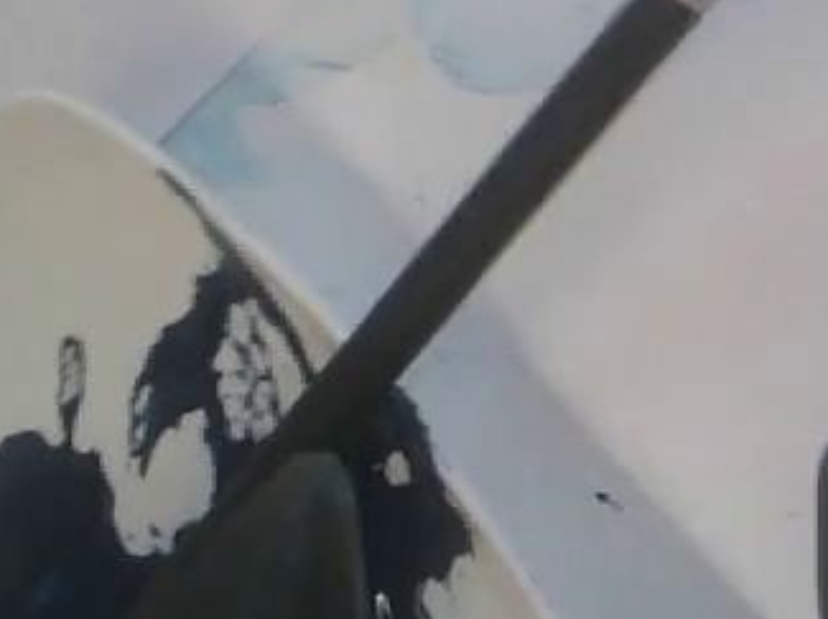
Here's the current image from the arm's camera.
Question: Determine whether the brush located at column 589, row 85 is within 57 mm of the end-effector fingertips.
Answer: No

